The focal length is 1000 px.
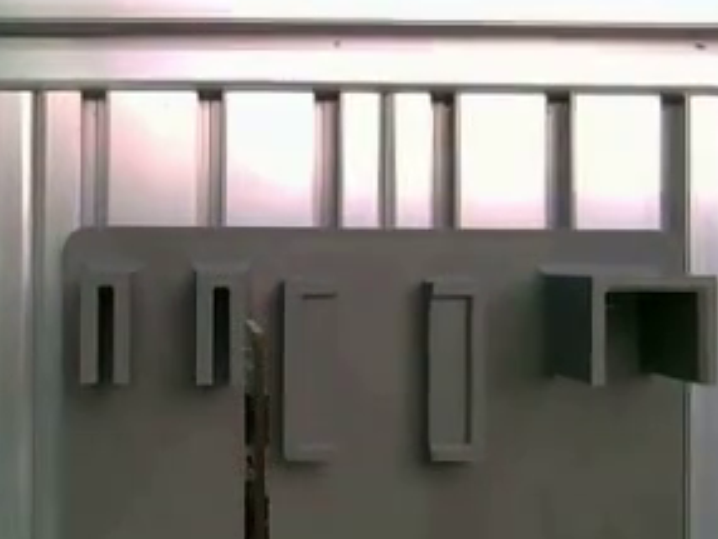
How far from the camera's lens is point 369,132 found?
0.345 metres

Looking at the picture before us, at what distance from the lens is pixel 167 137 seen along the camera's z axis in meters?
0.333

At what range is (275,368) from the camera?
1.077 ft

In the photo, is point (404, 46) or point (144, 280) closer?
point (144, 280)

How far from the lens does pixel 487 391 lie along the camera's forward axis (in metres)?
0.345

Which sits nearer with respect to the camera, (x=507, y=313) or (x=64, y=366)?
(x=64, y=366)

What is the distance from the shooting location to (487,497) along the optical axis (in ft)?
1.134

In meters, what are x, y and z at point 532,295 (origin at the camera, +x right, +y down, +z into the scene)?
(0.056, 0.009, 0.348)

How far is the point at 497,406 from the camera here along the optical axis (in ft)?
1.135

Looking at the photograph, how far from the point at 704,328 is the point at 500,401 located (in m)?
0.067

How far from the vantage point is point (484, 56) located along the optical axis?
0.351 m

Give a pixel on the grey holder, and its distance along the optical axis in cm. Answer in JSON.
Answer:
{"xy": [396, 512], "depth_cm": 34.0}

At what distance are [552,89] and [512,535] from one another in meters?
0.151

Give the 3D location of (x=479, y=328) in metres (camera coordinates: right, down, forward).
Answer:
(0.037, 0.019, 0.333)

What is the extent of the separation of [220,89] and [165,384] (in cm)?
10.1

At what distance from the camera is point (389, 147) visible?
1.136 ft

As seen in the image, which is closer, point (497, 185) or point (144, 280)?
point (144, 280)

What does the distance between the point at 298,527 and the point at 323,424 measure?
0.123 feet
